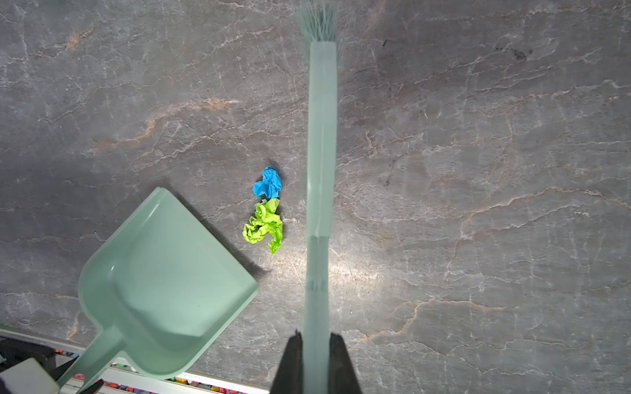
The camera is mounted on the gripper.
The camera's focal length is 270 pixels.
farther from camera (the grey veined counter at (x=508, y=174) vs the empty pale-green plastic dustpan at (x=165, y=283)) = empty pale-green plastic dustpan
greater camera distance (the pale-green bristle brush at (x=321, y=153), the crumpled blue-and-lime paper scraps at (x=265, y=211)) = crumpled blue-and-lime paper scraps
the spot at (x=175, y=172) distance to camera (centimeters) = 29
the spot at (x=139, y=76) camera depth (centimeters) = 27
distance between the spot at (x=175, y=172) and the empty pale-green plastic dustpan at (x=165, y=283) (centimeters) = 11
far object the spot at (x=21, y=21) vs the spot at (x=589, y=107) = spot at (x=21, y=21)
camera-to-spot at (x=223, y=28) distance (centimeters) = 25
